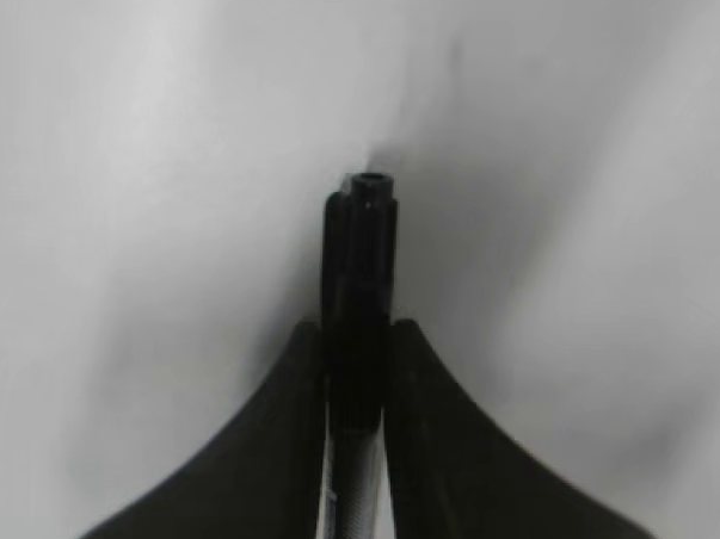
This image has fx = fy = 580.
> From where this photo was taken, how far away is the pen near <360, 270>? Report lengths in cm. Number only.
10.7
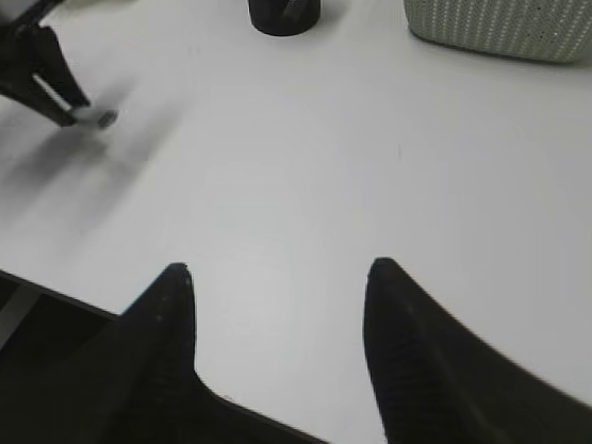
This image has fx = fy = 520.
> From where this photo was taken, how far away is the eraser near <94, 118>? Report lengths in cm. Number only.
47.0
